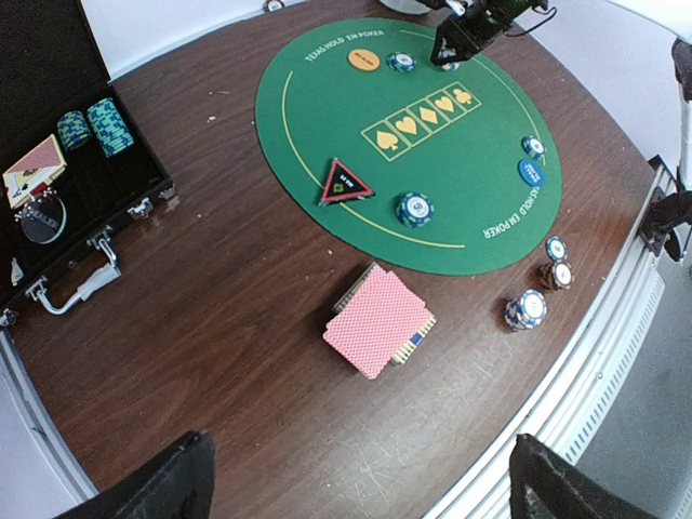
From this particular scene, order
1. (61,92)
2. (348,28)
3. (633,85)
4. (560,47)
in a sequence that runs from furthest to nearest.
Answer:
(560,47) > (633,85) > (348,28) > (61,92)

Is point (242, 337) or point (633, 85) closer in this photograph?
point (242, 337)

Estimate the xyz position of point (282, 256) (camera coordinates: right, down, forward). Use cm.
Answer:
(-7.7, -1.5, 38.3)

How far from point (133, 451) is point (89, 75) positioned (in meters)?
0.46

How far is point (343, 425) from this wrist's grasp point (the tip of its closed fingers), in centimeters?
27.1

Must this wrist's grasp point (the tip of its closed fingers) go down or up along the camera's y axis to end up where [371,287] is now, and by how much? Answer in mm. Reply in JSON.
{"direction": "up", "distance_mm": 37}

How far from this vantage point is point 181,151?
39.6 cm

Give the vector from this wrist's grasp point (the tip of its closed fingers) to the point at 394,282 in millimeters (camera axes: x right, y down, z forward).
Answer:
(38, -41, 268)

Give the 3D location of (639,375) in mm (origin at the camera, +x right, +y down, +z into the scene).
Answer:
(449, 166, 436)

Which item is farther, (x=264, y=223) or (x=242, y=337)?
(x=264, y=223)

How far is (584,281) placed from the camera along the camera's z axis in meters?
0.47

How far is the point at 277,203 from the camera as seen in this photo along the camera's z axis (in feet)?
1.32

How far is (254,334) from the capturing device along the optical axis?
35.3 centimetres

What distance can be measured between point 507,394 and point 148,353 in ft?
1.31

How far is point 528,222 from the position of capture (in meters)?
0.47

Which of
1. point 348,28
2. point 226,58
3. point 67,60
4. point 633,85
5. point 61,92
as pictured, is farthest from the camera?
point 633,85

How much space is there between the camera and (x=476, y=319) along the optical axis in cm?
40.9

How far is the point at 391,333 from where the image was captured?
348mm

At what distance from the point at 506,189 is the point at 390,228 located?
19.6 cm

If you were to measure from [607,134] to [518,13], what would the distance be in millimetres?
408

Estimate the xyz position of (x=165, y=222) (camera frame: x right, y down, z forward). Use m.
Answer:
(-0.211, -0.054, 0.366)

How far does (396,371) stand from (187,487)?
31.1 centimetres

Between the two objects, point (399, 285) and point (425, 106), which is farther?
point (425, 106)

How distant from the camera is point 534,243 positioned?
461mm

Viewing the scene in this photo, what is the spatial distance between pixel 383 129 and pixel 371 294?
0.24 m

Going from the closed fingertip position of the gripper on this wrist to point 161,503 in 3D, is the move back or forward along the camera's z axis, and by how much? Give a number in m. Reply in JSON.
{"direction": "back", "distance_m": 0.028}

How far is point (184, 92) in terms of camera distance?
1.389 ft
